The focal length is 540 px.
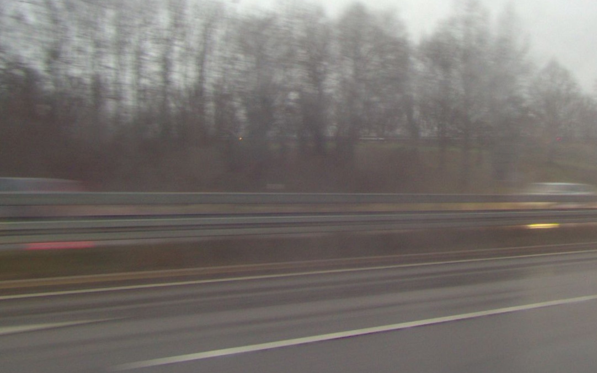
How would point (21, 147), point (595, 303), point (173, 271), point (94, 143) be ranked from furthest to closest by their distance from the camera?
point (94, 143), point (21, 147), point (173, 271), point (595, 303)

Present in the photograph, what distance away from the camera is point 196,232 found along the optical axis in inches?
378

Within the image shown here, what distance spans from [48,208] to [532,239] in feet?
33.4

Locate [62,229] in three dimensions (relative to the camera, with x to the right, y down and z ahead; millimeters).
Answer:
(-3674, 649, 8738)

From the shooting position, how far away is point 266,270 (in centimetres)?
906

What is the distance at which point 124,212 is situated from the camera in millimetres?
9848

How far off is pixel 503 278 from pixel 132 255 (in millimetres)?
5746

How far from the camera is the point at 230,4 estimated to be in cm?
155

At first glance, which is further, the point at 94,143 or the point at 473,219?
the point at 94,143

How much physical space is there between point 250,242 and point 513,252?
5.57m

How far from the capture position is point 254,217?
33.1ft

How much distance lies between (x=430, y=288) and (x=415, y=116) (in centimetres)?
5739

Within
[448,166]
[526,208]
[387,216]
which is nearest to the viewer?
[387,216]

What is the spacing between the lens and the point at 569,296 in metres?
6.91

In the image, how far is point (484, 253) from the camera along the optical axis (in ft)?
35.5

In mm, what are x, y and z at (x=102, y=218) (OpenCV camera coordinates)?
(-3144, 496, 8978)

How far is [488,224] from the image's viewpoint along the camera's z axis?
41.8 ft

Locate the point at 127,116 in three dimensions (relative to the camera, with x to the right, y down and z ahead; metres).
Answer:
(-12.51, -4.93, 40.64)

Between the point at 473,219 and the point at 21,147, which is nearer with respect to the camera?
the point at 473,219

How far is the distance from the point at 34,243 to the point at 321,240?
5030mm

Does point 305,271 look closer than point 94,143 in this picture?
Yes

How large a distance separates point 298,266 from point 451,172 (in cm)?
4508

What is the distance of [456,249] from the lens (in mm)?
11017
